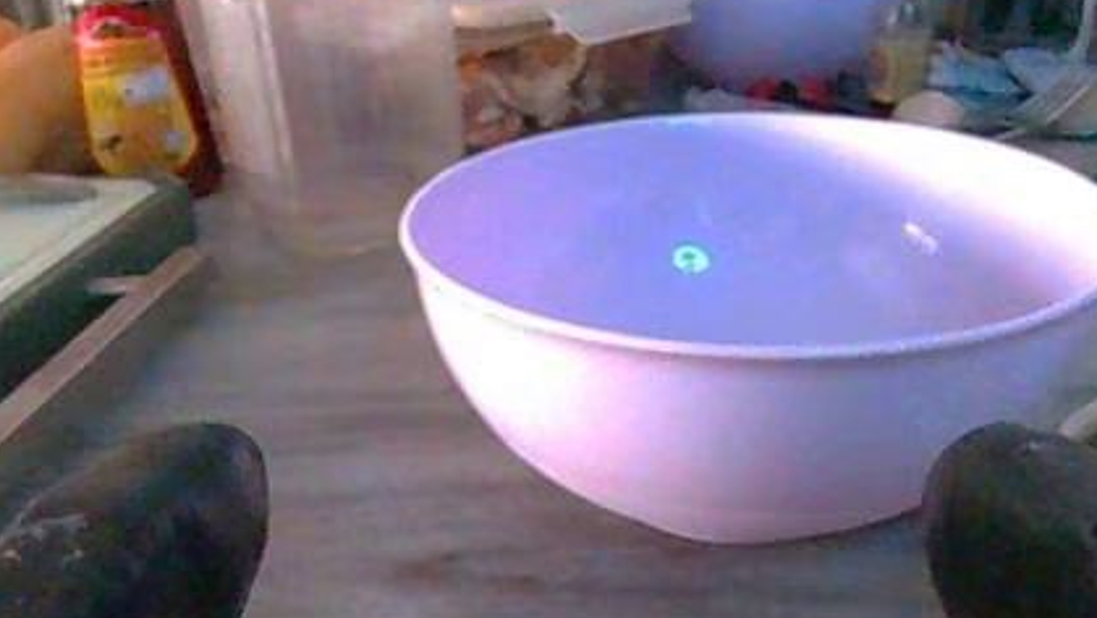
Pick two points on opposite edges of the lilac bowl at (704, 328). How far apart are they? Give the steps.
Real size ≈ 10.8 cm
Opposite edges: (430, 328), (1085, 328)
Size in pixels = 1085 − 430 = 655 px
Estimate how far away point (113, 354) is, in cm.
27.9
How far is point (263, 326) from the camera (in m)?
0.321
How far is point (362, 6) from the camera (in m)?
0.343
